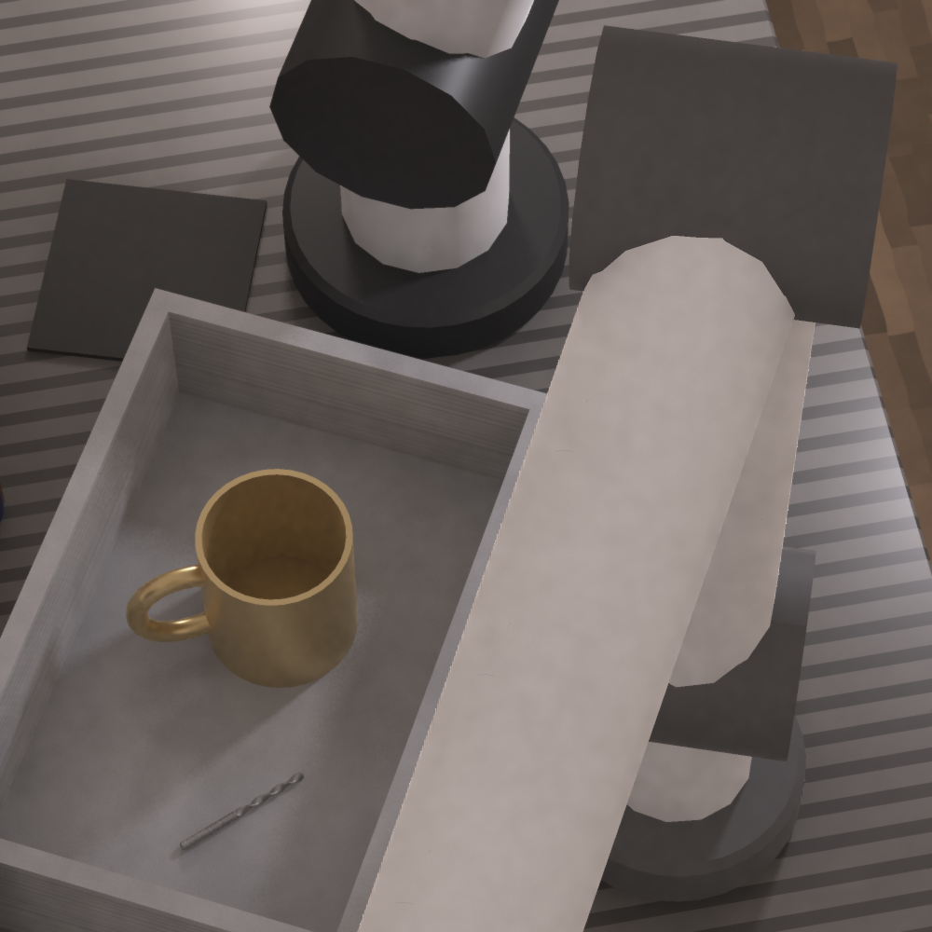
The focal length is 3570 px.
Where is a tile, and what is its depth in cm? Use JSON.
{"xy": [136, 259], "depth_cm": 178.9}
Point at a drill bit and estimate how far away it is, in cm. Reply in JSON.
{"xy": [238, 813], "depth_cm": 162.7}
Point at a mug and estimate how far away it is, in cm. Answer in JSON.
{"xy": [266, 559], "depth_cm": 169.5}
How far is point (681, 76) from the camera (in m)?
1.157
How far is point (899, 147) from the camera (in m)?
2.681
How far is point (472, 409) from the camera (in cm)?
167.4
